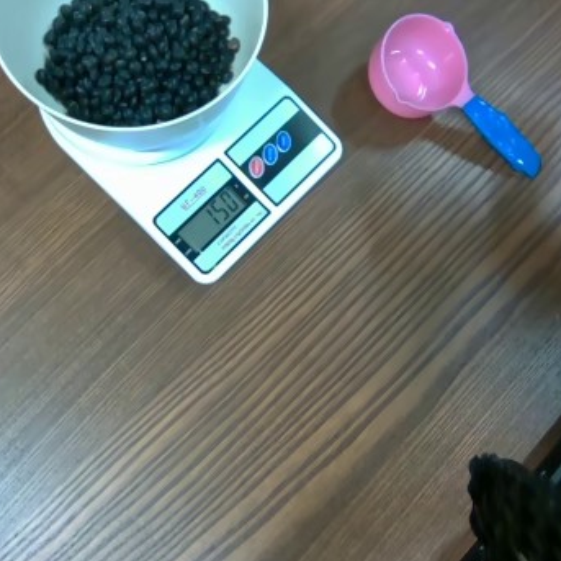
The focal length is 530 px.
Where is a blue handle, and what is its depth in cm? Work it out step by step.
Location: (494, 126)
Edges: (470, 100), (538, 173)
Apparent size = √((538 − 470)² + (173 − 100)²) = 100 px
Real size ≈ 7.8 cm
Depth = focal length × real size ÷ apparent size = 530 × 7.8 ÷ 100 = 41.3 cm
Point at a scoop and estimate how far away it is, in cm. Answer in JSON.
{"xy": [419, 61], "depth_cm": 41.5}
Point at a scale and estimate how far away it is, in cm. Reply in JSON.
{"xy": [208, 192], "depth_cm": 38.0}
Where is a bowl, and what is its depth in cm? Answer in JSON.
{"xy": [18, 48], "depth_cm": 33.2}
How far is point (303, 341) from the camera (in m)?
0.389
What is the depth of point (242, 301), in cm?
39.1
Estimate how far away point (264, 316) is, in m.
0.390
